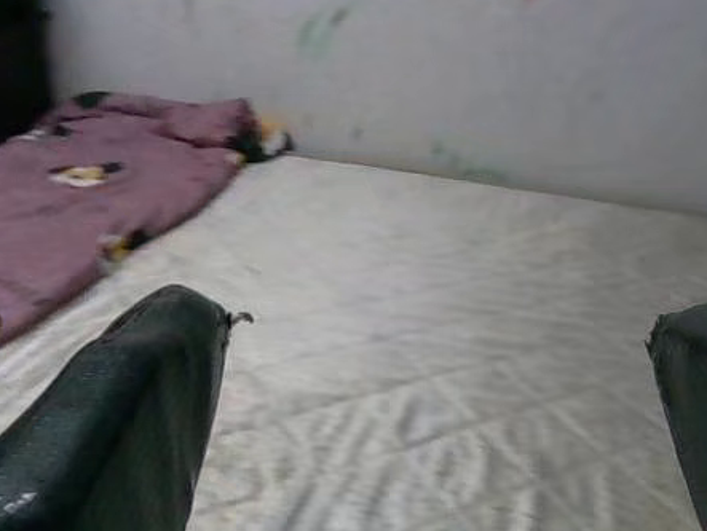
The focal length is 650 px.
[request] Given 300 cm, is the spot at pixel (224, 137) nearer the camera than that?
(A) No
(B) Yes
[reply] (B)
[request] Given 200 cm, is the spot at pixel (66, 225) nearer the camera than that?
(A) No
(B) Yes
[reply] (B)
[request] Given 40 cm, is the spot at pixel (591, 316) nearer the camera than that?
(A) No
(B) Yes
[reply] (A)
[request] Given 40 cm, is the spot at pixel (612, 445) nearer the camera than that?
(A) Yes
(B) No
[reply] (B)
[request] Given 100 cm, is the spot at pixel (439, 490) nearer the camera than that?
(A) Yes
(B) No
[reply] (A)
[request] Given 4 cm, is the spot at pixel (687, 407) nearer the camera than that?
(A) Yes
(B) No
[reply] (B)
